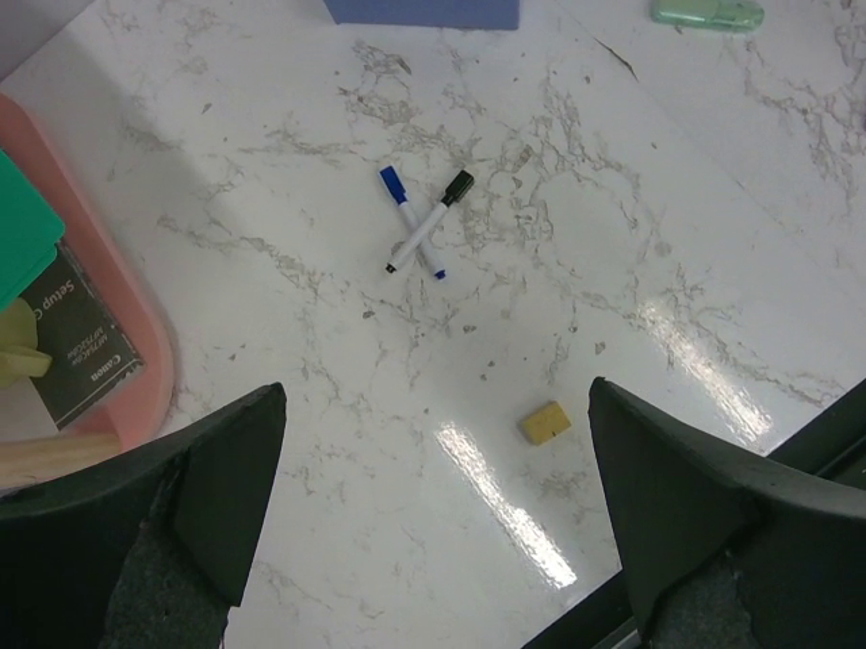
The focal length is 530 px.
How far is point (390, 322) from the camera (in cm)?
44.2
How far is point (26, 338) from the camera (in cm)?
43.0
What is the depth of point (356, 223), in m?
0.455
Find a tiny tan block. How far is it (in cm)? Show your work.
Position in the image: (545, 422)
Edges: (526, 436), (564, 412)
Span in the image = sqrt((564 - 526)^2 + (436 - 412)^2) = 45 px
Physical span ≈ 3.4 cm
Distance from the camera = focal length * physical span / span in the image = 530 * 3.4 / 45 = 40.0 cm
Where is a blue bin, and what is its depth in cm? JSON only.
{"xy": [476, 19], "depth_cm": 44.4}
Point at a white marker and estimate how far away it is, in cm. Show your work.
Position in the image: (464, 181)
Edges: (391, 272), (468, 175)
Span in the image = sqrt((468 - 391)^2 + (272 - 175)^2) = 124 px
Physical span ≈ 10.2 cm
Distance from the camera = focal length * physical span / span in the image = 530 * 10.2 / 124 = 43.6 cm
